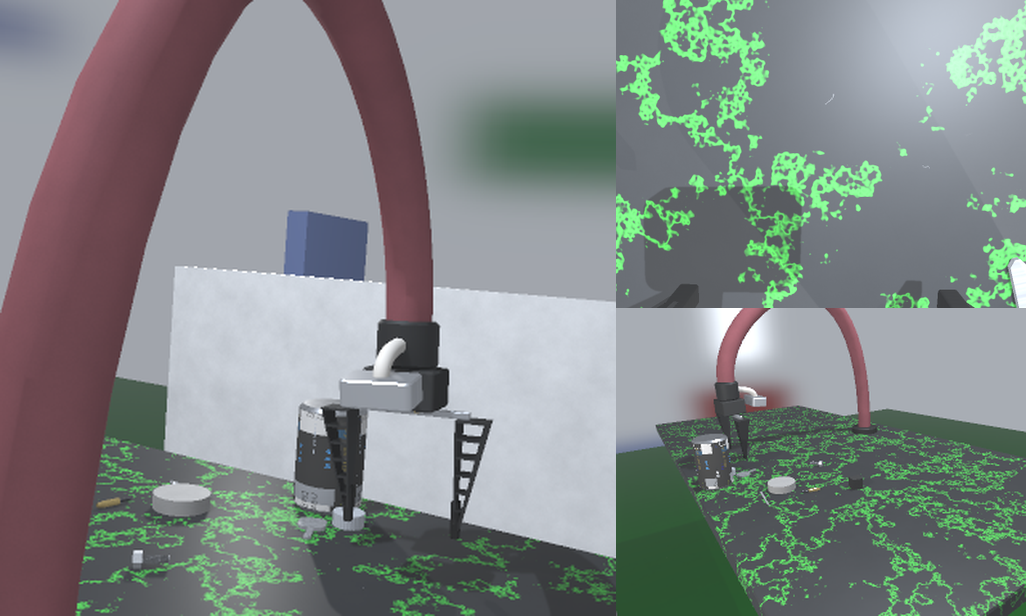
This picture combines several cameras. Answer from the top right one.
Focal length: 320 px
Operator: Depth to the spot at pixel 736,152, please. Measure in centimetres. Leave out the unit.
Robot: 14.9
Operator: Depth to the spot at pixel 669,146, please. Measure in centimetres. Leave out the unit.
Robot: 15.0
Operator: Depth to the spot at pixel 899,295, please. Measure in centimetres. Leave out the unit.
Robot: 15.0
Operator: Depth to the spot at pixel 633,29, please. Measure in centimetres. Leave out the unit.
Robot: 14.7
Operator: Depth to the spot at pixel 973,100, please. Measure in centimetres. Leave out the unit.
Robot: 14.3
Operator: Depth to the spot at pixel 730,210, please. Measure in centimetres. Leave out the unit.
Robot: 15.1
